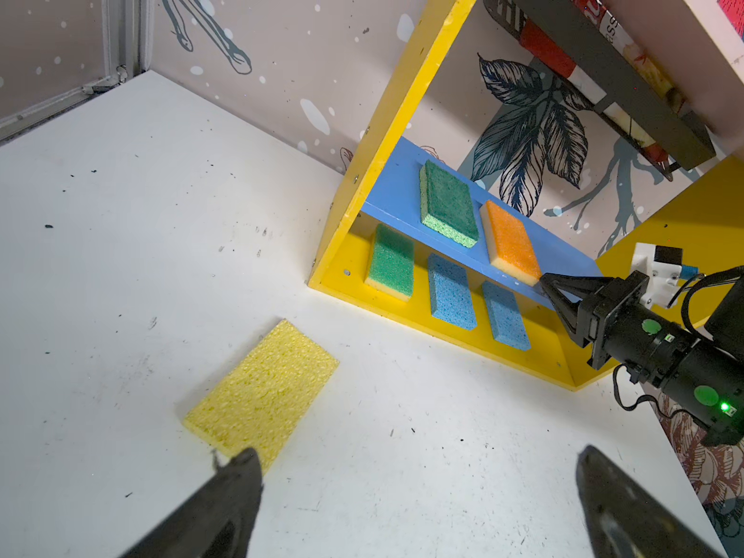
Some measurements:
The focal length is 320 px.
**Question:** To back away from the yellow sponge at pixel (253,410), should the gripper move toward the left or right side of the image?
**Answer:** right

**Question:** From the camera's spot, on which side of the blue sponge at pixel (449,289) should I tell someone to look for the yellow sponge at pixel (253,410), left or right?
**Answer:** left

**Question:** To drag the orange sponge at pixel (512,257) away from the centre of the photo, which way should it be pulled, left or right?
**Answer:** right

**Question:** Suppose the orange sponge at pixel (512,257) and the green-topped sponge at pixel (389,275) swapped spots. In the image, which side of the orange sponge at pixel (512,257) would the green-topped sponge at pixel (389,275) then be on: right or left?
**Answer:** right

